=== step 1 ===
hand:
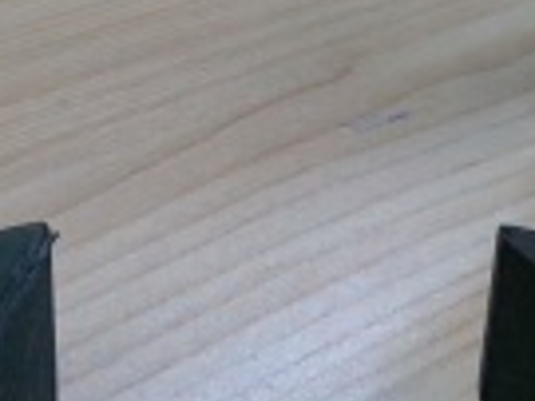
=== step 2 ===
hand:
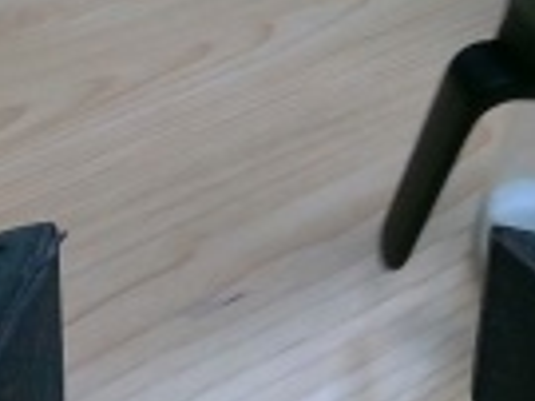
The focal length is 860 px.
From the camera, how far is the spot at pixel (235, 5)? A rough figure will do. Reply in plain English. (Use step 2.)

The spot at pixel (235, 5) appears at a camera distance of 37 centimeters.

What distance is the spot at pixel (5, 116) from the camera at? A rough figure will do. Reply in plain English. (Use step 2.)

The z-distance from the camera to the spot at pixel (5, 116) is 28 centimeters.

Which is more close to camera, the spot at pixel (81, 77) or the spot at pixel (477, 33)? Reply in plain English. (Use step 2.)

Between the spot at pixel (81, 77) and the spot at pixel (477, 33), the one more in the foreground is the spot at pixel (81, 77).

